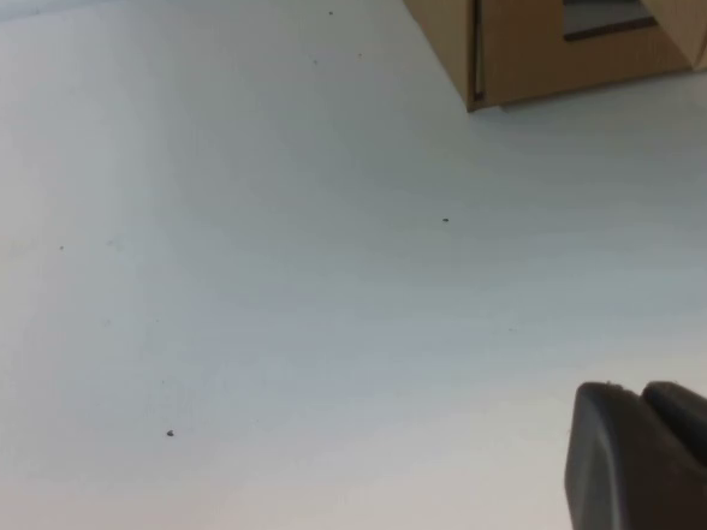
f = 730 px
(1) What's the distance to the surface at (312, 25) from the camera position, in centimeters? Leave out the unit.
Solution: 57.9
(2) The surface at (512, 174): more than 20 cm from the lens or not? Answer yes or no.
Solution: yes
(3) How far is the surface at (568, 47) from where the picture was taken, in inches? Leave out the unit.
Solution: 16.5
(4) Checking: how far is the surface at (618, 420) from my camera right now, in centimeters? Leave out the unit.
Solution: 10.1
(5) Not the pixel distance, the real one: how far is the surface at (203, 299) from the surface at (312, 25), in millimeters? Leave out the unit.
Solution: 314
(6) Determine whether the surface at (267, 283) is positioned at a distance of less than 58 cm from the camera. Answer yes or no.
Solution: yes
